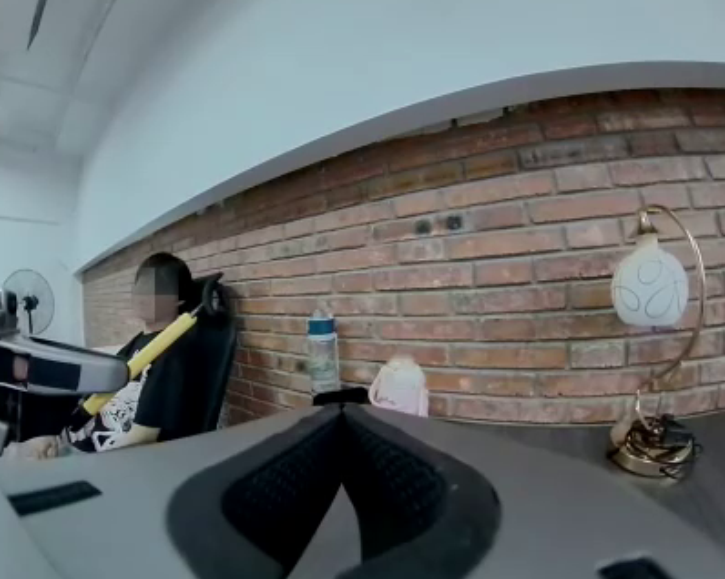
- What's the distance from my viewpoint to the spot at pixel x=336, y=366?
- ~67.3 centimeters
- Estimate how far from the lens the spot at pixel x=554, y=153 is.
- ~46.5 centimeters
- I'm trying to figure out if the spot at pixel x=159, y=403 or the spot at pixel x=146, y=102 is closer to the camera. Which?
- The spot at pixel x=159, y=403
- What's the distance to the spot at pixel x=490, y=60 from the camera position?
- ~38.6 centimeters
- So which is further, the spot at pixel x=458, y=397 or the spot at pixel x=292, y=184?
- The spot at pixel x=292, y=184
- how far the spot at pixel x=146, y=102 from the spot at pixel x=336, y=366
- ~191.7 centimeters
